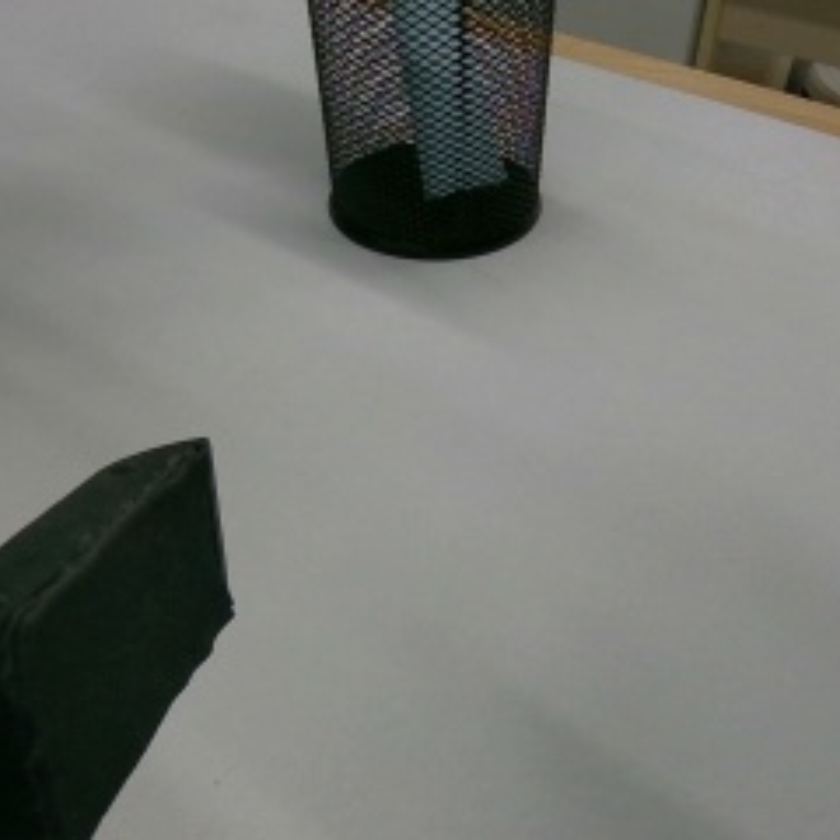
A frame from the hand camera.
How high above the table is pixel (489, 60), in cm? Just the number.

6.8

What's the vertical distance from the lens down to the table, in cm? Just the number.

15.2

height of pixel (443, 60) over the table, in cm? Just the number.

6.9

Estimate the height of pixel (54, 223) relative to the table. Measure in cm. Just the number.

0.0

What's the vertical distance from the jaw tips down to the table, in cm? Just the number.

6.9

